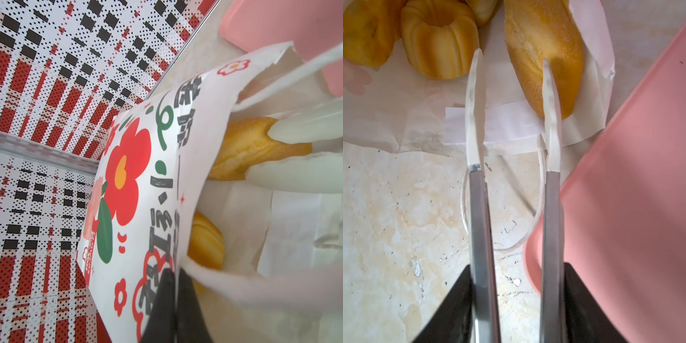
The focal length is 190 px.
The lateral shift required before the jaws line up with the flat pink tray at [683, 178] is 12.8 centimeters to the right.
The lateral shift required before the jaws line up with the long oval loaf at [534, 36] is 1.6 centimeters to the right.
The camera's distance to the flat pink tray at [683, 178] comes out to 14.5 centimeters.
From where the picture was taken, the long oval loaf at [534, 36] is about 14.3 centimeters away.
